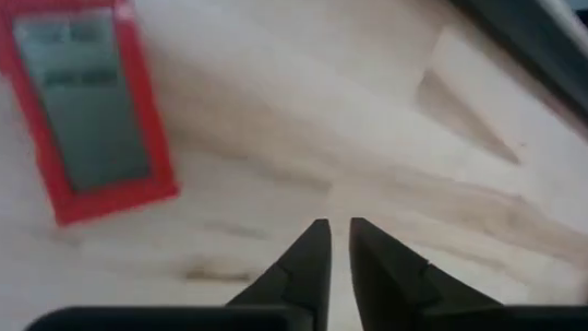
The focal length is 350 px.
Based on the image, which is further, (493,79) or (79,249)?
(493,79)

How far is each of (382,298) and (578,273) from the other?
0.330 meters

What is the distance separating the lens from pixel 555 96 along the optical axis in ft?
0.716

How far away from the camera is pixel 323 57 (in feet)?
0.471

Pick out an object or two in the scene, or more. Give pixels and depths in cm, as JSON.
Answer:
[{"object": "black frame rail", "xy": [550, 47], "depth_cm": 18.7}]

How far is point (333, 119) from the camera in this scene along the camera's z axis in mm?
152

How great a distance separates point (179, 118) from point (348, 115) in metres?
0.071

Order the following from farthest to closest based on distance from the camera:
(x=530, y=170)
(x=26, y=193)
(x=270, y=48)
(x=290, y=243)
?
(x=530, y=170) > (x=290, y=243) > (x=270, y=48) > (x=26, y=193)

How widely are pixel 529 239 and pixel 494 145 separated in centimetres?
9.4

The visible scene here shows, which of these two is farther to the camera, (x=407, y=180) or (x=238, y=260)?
(x=407, y=180)

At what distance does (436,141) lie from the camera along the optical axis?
183 millimetres

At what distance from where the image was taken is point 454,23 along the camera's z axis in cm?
16.9

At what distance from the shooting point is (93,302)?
12.7cm

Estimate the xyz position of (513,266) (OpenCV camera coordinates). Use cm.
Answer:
(15.9, 7.3, 24.5)

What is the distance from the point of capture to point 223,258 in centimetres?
14.5

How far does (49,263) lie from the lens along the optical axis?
0.388 ft

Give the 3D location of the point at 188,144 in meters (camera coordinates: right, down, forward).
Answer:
(-0.038, -0.007, 0.129)

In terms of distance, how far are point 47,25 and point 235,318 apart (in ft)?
0.343
